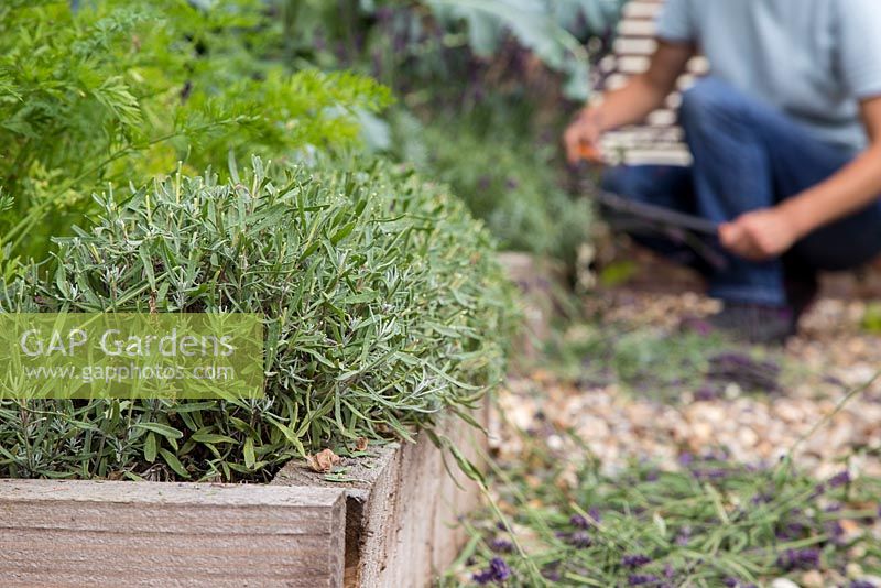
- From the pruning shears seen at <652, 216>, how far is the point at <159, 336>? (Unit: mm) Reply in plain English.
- As the crow flies, the pruning shears seen at <652, 216> to the point at <159, 336> is 1553 mm.
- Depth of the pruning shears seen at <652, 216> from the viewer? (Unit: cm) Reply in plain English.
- In camera coordinates, the pruning shears seen at <652, 216> has a depth of 290.8 cm.
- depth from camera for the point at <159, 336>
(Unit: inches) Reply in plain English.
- The point at <159, 336> has a depth from the camera of 59.7 in.
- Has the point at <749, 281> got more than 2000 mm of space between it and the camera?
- yes
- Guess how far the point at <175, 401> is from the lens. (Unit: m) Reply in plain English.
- The point at <175, 401> appears at a camera distance of 1.525 m.
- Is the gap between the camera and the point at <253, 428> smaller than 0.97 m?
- no
